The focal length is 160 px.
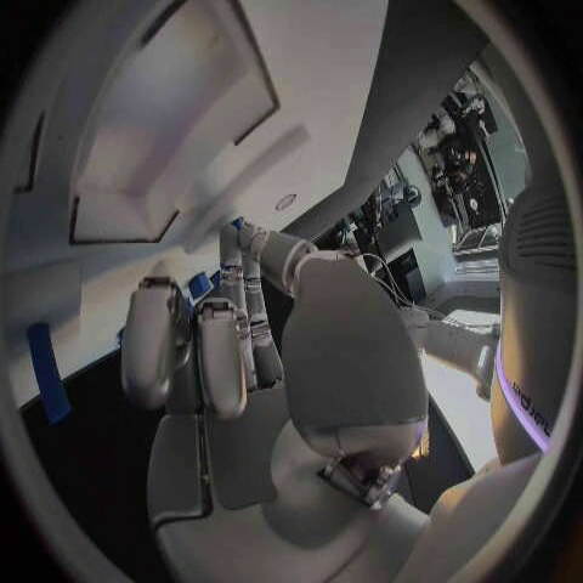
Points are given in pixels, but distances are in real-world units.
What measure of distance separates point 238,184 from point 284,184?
0.155 ft

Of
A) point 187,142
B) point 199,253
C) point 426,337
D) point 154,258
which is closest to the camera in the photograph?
point 187,142

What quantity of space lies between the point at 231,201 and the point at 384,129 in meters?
0.17

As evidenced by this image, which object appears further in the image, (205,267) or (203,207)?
(205,267)

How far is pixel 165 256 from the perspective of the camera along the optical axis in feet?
0.34

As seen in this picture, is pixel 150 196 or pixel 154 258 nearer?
pixel 150 196

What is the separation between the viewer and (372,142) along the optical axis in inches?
5.52

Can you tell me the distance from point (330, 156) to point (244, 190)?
86mm

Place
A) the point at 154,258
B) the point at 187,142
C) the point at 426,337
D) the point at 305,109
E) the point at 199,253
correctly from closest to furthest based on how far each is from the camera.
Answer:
1. the point at 187,142
2. the point at 305,109
3. the point at 154,258
4. the point at 199,253
5. the point at 426,337

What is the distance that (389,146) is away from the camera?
16.9cm

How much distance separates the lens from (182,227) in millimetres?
92

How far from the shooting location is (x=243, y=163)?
3.08 inches

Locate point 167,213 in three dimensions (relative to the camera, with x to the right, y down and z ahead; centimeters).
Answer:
(-4.7, -2.5, 5.2)

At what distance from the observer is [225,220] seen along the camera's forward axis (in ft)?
0.38

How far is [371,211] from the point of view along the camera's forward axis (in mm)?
609

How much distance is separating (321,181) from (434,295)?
3431mm

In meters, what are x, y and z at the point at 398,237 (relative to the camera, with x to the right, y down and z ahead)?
(1.021, -0.394, 1.258)

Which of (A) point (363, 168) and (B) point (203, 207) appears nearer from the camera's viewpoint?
(B) point (203, 207)

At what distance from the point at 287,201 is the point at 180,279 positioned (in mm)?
129

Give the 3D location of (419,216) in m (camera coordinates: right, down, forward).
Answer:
(2.255, -1.015, 2.132)

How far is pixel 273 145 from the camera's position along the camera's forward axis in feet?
0.26

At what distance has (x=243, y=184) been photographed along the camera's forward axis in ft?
0.30

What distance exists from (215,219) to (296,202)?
0.10 meters
